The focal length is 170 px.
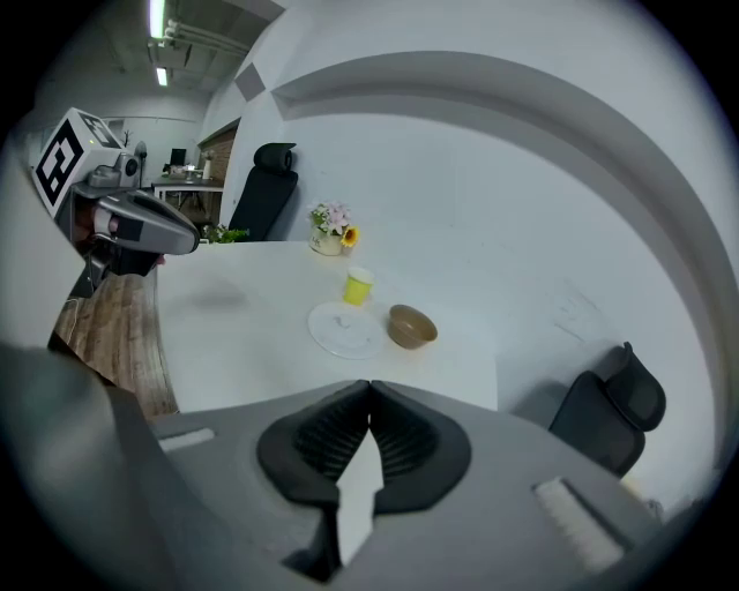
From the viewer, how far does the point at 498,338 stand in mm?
462

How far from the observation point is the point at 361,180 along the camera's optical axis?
59.4 cm

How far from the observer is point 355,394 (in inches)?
3.79

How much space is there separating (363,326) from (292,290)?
0.183 meters

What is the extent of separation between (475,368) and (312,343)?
386 millimetres

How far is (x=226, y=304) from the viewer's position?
0.267 metres

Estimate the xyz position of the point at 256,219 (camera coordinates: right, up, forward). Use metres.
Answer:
(-0.603, 0.390, 0.778)

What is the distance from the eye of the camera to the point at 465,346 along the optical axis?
0.450 m

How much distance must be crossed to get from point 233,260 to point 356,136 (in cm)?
64.6

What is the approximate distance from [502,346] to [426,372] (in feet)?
1.082

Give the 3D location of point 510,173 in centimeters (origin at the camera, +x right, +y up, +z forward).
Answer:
(38.3, 33.1, 34.5)

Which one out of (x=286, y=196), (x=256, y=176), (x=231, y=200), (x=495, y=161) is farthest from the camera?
(x=231, y=200)

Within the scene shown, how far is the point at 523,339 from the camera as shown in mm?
418

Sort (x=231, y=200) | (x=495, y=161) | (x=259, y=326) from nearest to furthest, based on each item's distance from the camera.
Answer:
(x=259, y=326) → (x=495, y=161) → (x=231, y=200)

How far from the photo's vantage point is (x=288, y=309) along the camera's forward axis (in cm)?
32.5

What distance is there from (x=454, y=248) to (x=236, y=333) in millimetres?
562

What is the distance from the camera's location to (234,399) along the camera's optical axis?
15.7 cm

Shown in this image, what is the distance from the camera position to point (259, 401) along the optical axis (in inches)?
6.72

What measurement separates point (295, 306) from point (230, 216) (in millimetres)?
1160

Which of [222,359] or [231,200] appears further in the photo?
[231,200]

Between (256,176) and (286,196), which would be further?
(256,176)

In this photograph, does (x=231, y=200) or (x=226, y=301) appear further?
(x=231, y=200)

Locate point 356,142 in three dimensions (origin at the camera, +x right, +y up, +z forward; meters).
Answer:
(-0.062, 0.605, 0.565)
